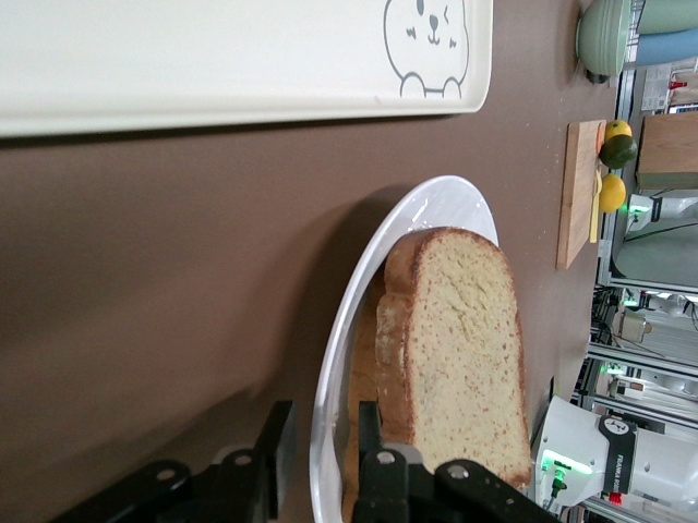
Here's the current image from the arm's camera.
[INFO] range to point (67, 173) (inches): 4.1
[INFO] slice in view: Yep
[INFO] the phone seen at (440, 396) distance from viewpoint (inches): No phone in this image
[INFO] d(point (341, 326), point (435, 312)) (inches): 2.5
